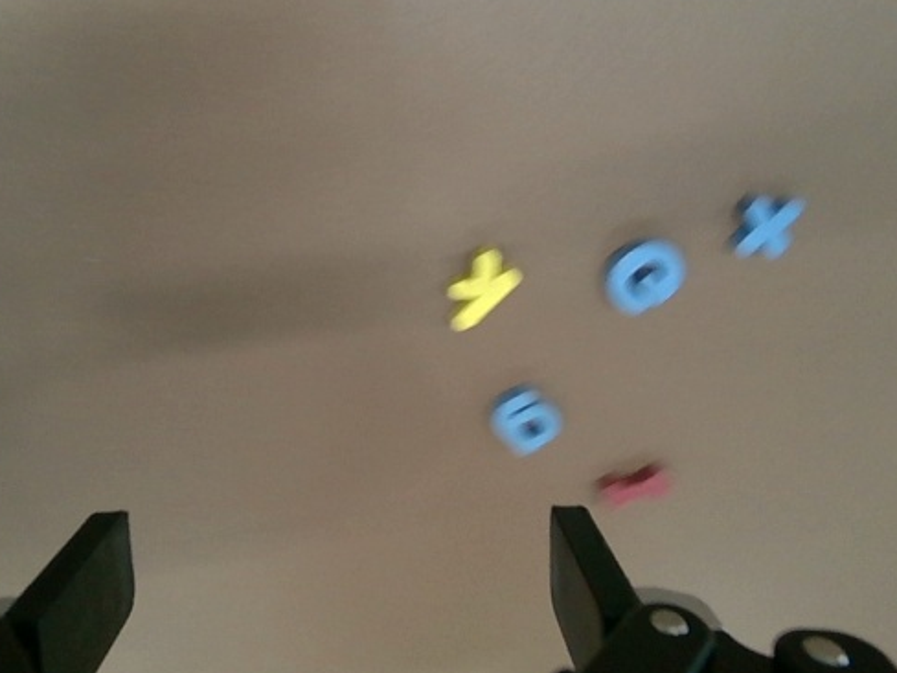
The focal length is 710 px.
Relative to my fingers, the red letter near column 635, row 482 is on my right.
Right now, the yellow letter near column 482, row 289 is 161 mm from the gripper tips.
The red letter near column 635, row 482 appears at a camera distance of 361 mm.
